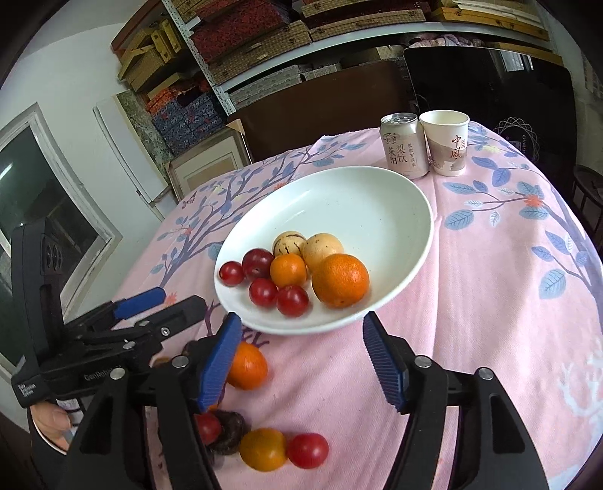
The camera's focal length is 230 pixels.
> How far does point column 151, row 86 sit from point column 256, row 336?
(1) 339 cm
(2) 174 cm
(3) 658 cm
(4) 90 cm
(2) 174 cm
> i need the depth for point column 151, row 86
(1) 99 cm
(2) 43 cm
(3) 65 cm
(1) 99 cm
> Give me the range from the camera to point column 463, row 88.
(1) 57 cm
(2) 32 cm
(1) 57 cm
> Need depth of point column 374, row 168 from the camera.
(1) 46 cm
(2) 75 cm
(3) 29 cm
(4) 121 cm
(3) 29 cm
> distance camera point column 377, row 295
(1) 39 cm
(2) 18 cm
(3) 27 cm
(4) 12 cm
(2) 18 cm
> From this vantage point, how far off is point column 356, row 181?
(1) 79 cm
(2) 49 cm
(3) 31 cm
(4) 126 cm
(3) 31 cm
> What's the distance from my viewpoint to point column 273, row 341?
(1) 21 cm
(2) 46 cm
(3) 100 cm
(1) 21 cm
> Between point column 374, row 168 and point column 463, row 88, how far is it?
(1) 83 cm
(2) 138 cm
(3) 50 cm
(1) 83 cm
